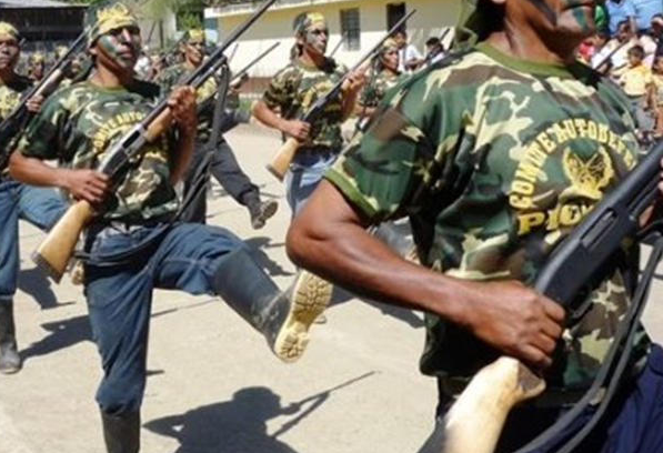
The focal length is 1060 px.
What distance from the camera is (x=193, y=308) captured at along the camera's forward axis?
8021 millimetres

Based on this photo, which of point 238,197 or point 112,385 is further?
point 238,197

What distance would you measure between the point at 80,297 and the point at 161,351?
219 centimetres

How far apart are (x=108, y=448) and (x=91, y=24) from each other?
6.04 ft

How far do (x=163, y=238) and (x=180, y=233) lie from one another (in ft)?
0.23

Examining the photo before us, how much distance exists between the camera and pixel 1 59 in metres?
7.48

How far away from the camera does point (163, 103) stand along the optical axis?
458 cm

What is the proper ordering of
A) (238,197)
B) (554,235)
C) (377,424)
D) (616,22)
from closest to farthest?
(554,235) < (377,424) < (238,197) < (616,22)

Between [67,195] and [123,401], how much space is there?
1.09 metres

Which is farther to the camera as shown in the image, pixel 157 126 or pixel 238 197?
pixel 238 197

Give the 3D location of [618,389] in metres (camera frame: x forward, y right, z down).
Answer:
(2.49, 0.68, 0.38)

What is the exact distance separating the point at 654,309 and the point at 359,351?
207 cm

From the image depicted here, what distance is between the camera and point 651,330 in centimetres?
649

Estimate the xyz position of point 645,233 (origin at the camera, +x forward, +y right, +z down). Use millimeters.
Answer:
(2324, 696, 16)

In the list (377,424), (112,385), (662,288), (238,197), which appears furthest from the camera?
(238,197)

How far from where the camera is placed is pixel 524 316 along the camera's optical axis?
2.10 m

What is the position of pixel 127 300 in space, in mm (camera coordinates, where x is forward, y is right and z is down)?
(4316, -824, 298)

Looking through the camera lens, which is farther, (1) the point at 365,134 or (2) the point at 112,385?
(2) the point at 112,385

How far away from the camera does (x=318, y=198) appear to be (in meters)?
2.36

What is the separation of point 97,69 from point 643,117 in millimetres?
8123

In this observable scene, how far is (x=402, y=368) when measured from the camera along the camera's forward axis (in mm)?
6091

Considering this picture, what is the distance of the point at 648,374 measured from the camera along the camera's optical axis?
255 centimetres

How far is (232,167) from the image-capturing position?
9.35 m
